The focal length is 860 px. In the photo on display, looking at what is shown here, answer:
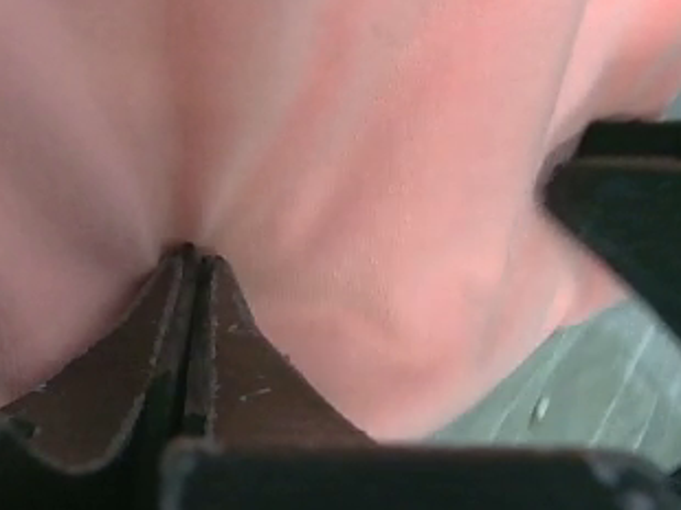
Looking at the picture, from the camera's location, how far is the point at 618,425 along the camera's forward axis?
1.045ft

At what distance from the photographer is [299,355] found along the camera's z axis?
17.0cm

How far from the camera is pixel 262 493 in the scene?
33mm

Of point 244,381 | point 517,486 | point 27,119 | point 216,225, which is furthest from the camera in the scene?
point 216,225

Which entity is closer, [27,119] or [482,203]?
[27,119]

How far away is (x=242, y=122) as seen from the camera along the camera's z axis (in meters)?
0.14

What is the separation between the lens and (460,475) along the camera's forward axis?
3.4 cm

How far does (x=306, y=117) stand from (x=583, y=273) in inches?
3.92

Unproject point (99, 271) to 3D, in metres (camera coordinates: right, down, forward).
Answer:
(-0.039, 0.003, 0.137)

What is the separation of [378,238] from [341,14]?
0.04 m

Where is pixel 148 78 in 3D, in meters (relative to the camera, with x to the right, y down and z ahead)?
(-0.029, -0.027, 0.128)

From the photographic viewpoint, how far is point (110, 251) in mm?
136

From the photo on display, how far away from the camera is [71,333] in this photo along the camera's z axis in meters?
0.14

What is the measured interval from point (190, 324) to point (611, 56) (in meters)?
0.13

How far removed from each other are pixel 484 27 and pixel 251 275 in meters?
0.06

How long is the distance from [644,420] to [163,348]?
0.27 m

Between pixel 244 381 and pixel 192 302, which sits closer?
pixel 244 381

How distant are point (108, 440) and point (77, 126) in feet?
0.21

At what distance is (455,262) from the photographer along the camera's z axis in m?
0.18

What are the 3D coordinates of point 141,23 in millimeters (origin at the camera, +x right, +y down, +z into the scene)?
(-30, -35, 124)

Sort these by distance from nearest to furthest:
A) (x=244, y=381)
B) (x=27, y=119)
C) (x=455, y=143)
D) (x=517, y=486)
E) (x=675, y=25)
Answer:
(x=517, y=486)
(x=244, y=381)
(x=27, y=119)
(x=455, y=143)
(x=675, y=25)

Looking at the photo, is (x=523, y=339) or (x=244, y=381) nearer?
(x=244, y=381)

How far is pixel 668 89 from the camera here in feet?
0.71
